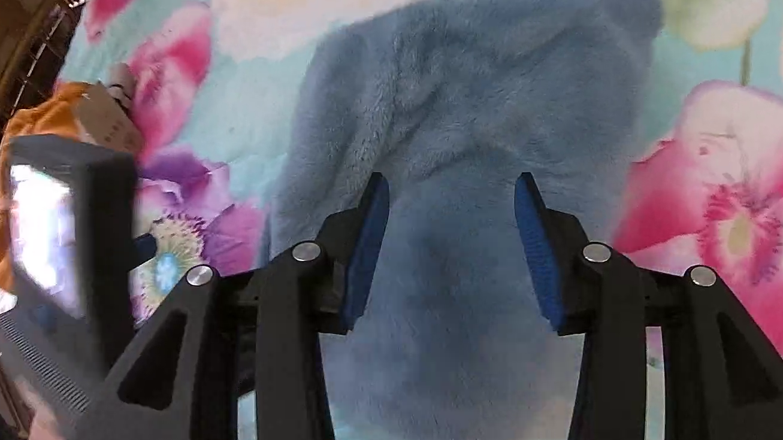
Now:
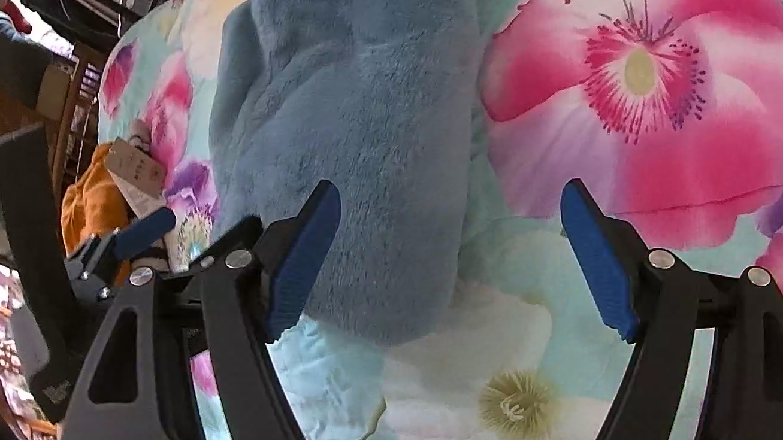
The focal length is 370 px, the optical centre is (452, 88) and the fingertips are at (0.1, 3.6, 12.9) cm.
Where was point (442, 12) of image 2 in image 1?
[622, 137]
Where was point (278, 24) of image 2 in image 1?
[425, 73]
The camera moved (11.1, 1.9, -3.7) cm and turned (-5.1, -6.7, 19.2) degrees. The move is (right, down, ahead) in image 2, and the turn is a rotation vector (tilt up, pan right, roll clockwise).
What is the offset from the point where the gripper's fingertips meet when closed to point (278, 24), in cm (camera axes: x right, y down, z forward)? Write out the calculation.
In image 1: (425, 73)
Lens distortion: too large to triangulate
Estimated depth: about 19.2 cm
Right of the camera: about -9.9 cm
Down from the camera: about -3.7 cm
Offset = (right, down, depth) - fingertips = (-9.9, -3.7, 19.2) - (0.1, 3.6, 12.9) = (-10.0, -7.3, 6.3) cm
Between the fingers? no
